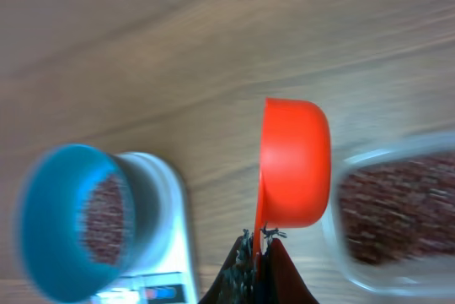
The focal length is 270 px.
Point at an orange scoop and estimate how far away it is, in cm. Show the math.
Position in the image: (295, 140)
Endpoints: (290, 227), (300, 100)
Span in the image = sqrt((300 - 290)^2 + (227 - 100)^2) = 127 px
Actual span: about 5.5 cm
Depth = focal length * actual span / span in the image = 270 * 5.5 / 127 = 11.7 cm
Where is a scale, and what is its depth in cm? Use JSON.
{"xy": [158, 282], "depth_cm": 34.2}
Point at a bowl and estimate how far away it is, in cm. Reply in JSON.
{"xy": [68, 277], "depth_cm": 31.5}
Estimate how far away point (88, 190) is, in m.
0.361
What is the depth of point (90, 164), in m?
0.339
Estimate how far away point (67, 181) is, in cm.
34.3
